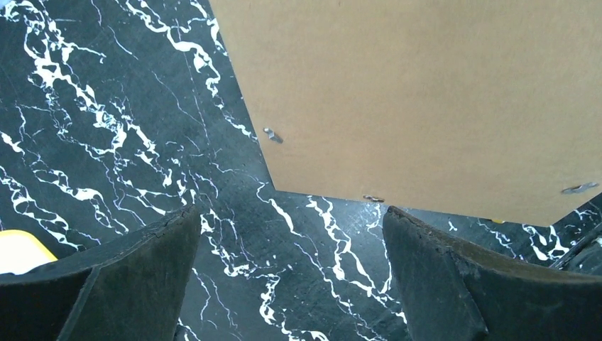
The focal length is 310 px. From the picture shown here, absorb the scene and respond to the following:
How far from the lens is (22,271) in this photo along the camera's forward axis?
326 mm

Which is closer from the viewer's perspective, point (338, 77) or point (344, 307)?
point (338, 77)

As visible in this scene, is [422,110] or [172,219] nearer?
[172,219]

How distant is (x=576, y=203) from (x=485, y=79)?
0.665 ft

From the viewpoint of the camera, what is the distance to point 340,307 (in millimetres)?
398

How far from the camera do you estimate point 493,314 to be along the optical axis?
0.217 feet

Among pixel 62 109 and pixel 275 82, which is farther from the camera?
pixel 62 109

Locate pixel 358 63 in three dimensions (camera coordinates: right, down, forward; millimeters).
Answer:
(41, -72, 202)

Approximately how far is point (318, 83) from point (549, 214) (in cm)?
29.6

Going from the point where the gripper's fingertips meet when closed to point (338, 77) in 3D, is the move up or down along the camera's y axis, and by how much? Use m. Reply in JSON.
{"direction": "up", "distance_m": 0.085}

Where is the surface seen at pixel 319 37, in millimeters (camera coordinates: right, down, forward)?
(15, -84, 189)

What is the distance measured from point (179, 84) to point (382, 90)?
0.266 metres

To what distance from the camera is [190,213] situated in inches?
5.36

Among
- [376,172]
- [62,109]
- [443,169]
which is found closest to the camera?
[443,169]

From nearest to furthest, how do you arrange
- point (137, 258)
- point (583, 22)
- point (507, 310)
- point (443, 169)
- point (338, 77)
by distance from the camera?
1. point (507, 310)
2. point (137, 258)
3. point (583, 22)
4. point (338, 77)
5. point (443, 169)

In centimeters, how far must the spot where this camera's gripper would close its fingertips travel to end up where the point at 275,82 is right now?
11.8

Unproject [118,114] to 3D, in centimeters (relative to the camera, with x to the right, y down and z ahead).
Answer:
(-21.9, -7.2, 37.6)

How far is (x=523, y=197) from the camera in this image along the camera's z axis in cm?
30.6

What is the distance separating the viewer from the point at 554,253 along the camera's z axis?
1.342ft

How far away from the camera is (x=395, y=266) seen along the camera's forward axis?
0.429 feet

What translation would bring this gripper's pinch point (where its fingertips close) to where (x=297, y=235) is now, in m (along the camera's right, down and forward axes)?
(0.005, 0.061, 0.243)

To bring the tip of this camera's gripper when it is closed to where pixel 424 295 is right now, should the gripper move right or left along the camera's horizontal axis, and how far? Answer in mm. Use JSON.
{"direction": "right", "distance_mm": 45}

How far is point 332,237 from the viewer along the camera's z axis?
394mm

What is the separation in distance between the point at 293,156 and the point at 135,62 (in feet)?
0.775

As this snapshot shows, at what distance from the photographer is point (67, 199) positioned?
376 mm

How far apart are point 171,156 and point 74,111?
13.0 centimetres

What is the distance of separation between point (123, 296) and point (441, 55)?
201 millimetres
